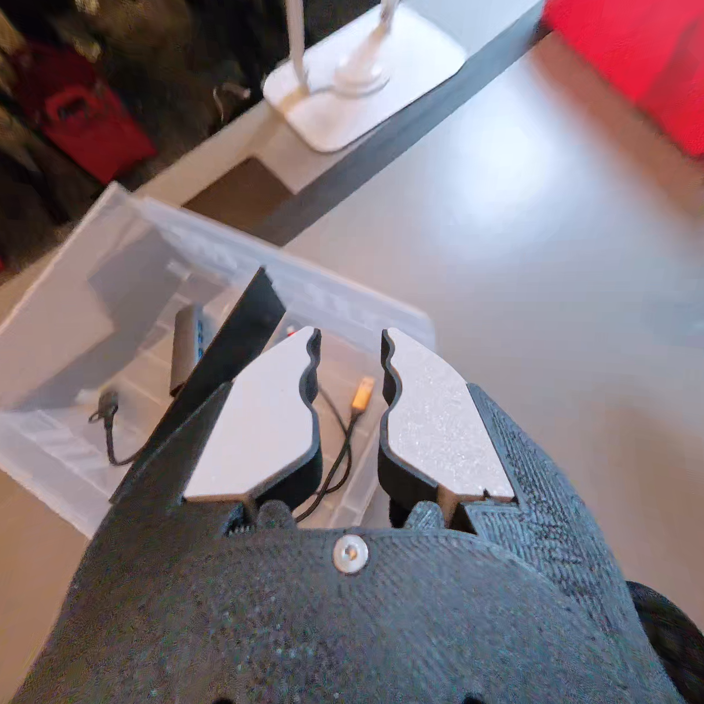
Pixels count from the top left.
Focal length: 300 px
Operator: I'd like the distance from the camera to the surface at (x=279, y=380).
[a] 182 mm
[b] 26 mm
[c] 49 mm
[d] 95 mm
Robot: d
Operator: How much deeper does the surface at (x=345, y=270) sit in the image than the surface at (x=184, y=433)?
[a] 497 mm
[b] 239 mm
Robot: b
Operator: From this vantage point, how far off is the surface at (x=622, y=41)?
[a] 211 mm
[b] 306 mm
Robot: b
Operator: Out of the surface at (x=87, y=180) and the surface at (x=373, y=384), which is closer in?
[a] the surface at (x=373, y=384)
[b] the surface at (x=87, y=180)
Robot: a
